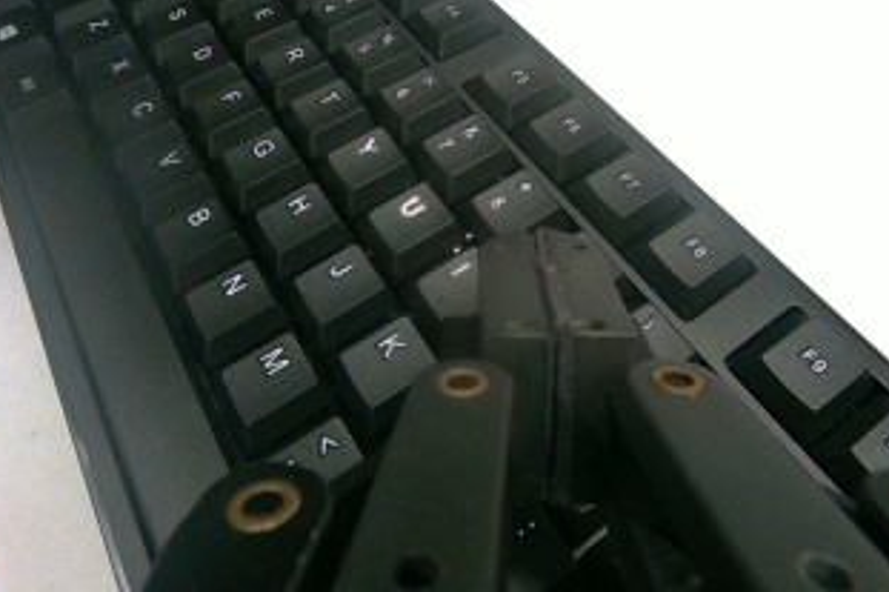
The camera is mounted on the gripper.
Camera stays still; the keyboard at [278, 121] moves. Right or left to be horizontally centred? right
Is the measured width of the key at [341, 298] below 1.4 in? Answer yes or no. Yes.
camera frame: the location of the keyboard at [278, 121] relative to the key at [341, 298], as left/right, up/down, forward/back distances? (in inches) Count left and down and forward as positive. (0.9, -1.6, 1.2)
